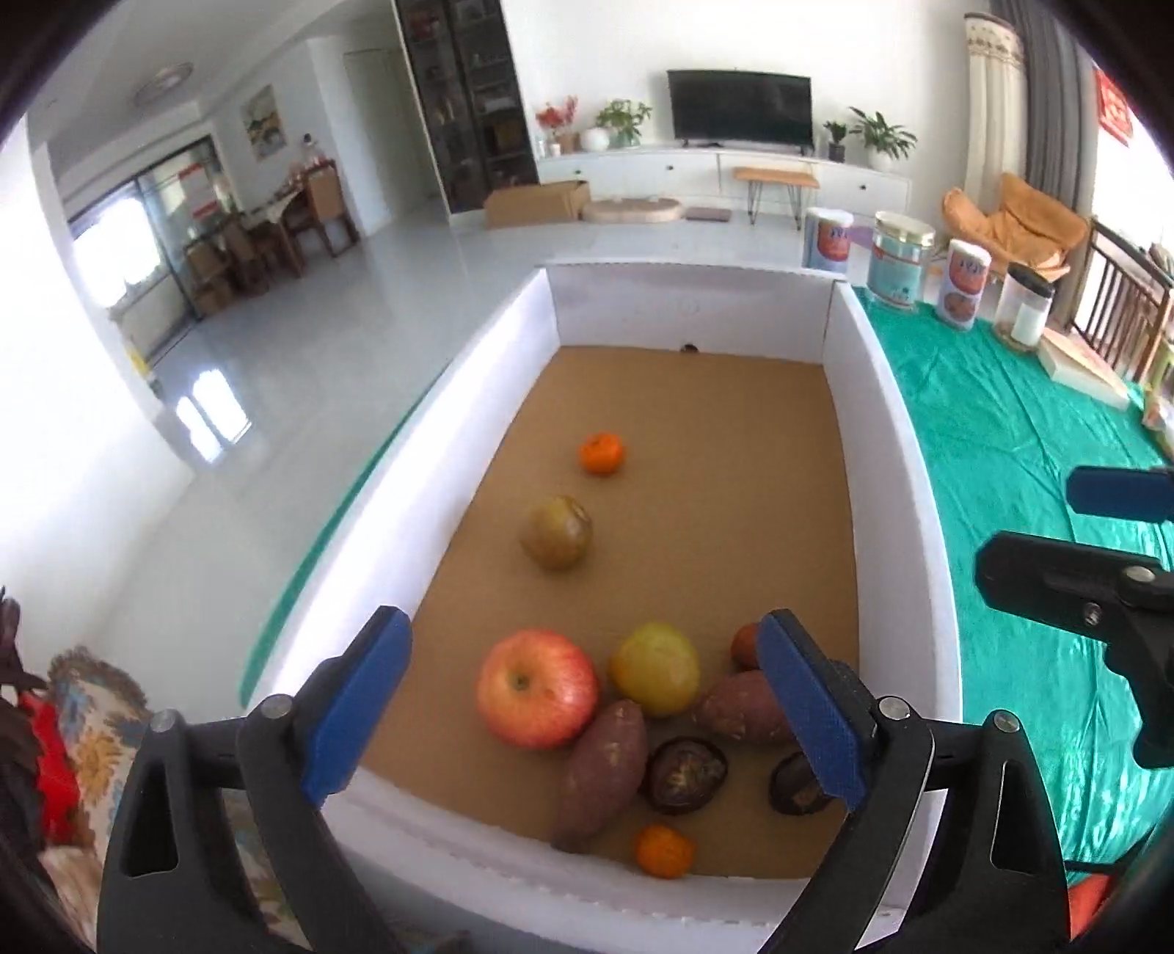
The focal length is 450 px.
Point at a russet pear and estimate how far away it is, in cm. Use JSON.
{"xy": [557, 531], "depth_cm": 27.6}
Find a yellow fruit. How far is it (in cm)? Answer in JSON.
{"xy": [656, 666], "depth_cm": 20.9}
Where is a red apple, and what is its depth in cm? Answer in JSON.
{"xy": [535, 688], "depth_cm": 20.0}
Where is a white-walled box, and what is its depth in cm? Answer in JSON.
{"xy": [910, 470], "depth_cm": 19.5}
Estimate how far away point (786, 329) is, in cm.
38.9
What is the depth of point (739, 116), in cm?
192.8
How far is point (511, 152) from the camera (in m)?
2.466
